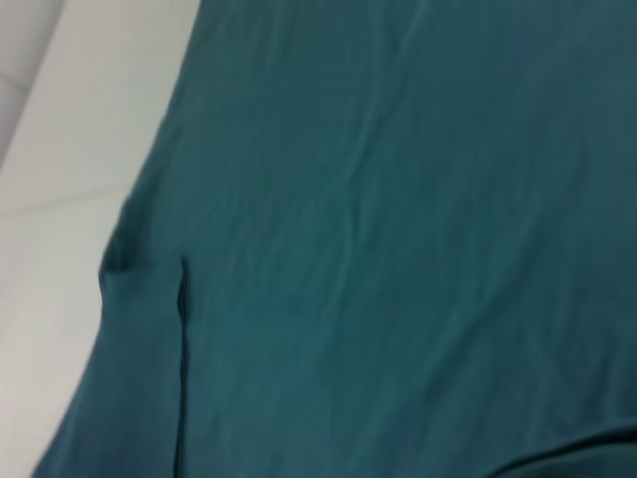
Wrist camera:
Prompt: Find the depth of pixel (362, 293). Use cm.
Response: 38.5 centimetres from the camera.

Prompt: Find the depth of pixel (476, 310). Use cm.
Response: 33.4 centimetres from the camera.

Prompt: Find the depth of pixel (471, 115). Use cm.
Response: 39.4 centimetres from the camera.

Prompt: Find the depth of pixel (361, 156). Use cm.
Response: 43.8 centimetres from the camera.

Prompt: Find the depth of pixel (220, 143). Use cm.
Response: 55.4 centimetres from the camera.

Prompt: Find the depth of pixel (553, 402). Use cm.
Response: 29.1 centimetres from the camera.

